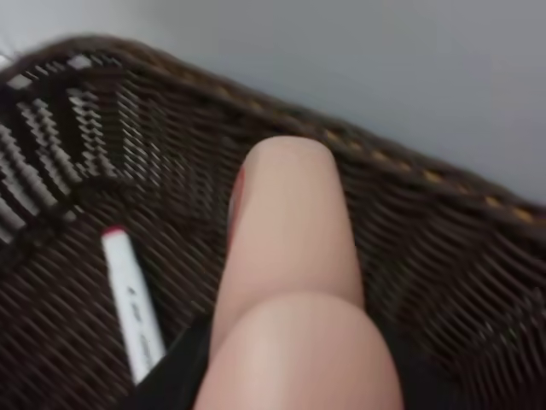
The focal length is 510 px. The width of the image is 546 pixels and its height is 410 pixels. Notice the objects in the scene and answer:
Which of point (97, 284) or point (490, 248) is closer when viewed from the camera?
point (490, 248)

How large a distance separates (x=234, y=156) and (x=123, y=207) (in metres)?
0.092

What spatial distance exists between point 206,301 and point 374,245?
0.314ft

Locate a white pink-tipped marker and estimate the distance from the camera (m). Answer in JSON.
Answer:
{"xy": [131, 303], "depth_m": 0.248}

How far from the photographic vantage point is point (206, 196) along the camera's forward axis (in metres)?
0.278

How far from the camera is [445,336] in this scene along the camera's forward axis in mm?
233

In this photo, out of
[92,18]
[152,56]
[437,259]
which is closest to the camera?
[437,259]

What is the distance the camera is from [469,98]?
0.624 feet

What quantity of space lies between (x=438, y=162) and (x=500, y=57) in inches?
1.75

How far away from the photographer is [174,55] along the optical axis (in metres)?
0.278

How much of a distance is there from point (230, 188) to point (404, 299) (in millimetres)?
100

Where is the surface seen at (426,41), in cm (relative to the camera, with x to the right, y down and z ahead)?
(5.5, -5.9, 18.4)

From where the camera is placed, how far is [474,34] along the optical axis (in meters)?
0.172

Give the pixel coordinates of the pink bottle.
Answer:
[290, 255]

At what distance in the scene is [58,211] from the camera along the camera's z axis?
293 millimetres

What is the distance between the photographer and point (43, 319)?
26.0cm

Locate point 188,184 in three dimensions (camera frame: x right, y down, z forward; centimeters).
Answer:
(-4.5, -1.4, 28.0)

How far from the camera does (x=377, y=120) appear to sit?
0.223 m

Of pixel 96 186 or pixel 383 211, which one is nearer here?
pixel 383 211
